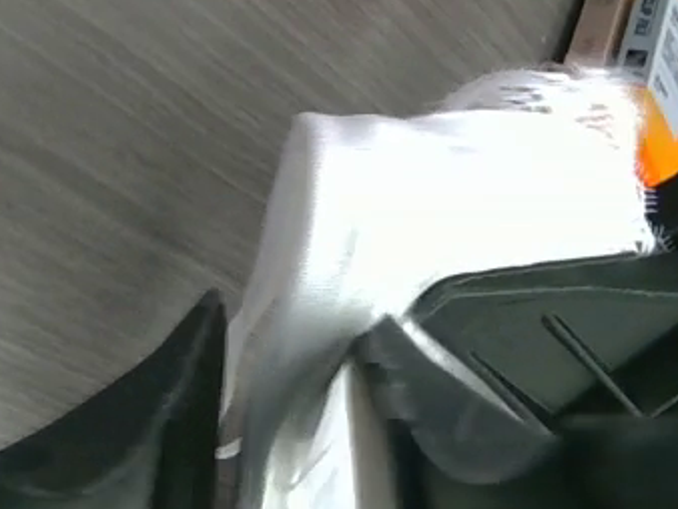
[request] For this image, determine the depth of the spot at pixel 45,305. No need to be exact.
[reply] Approx. 0.25 m
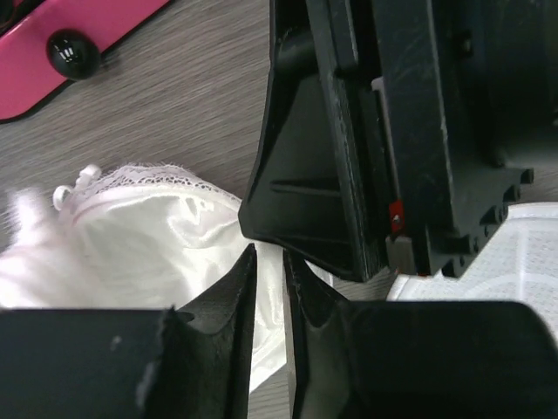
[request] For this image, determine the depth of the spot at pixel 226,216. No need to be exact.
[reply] Approx. 0.18 m
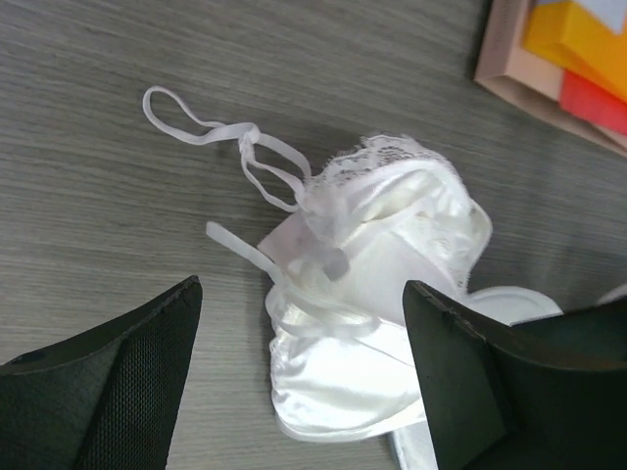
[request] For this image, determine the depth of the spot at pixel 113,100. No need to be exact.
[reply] Approx. 0.18 m
